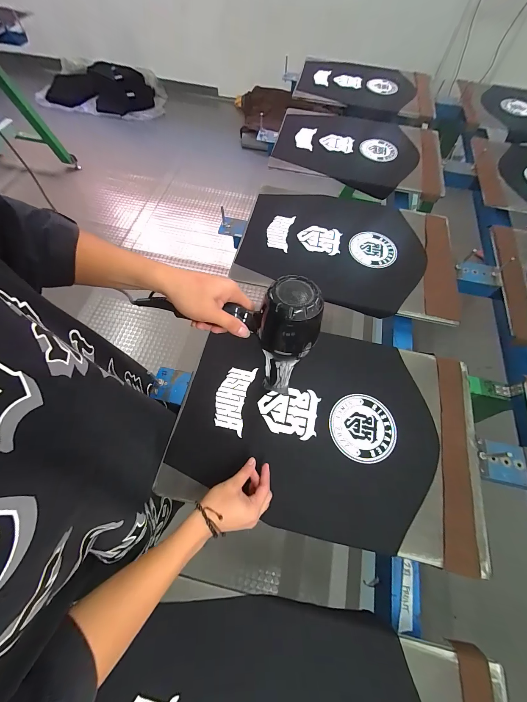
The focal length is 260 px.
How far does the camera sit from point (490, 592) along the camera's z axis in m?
0.989

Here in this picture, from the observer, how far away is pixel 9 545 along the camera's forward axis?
0.535 ft

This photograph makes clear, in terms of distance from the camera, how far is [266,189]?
0.835m

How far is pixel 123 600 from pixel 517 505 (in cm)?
149.2

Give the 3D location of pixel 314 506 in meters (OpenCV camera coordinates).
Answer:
(0.097, 0.299, 0.496)

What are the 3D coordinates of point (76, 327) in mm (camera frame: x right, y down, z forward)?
(-236, -29, 325)

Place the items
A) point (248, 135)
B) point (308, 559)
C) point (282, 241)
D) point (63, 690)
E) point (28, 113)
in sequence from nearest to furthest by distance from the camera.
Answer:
point (63, 690), point (282, 241), point (308, 559), point (28, 113), point (248, 135)

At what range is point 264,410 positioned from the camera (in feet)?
1.764

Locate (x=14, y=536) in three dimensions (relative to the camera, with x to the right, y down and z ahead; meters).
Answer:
(-0.160, 0.119, 0.166)

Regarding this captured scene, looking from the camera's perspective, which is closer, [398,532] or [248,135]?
[398,532]

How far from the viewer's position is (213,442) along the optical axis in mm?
561

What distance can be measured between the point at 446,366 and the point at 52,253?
2.407ft

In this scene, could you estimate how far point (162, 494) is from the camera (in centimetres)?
46.8

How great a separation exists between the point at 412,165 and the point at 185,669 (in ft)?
4.651

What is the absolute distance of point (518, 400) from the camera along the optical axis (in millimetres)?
687

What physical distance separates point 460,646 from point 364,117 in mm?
1558

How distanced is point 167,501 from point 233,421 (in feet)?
0.669

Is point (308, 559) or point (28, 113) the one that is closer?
point (308, 559)

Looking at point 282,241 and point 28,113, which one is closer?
point 282,241

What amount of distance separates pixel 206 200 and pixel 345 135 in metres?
1.233

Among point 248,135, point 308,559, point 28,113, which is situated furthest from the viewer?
point 248,135

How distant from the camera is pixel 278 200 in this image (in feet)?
2.724

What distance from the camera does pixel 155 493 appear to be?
1.532 feet
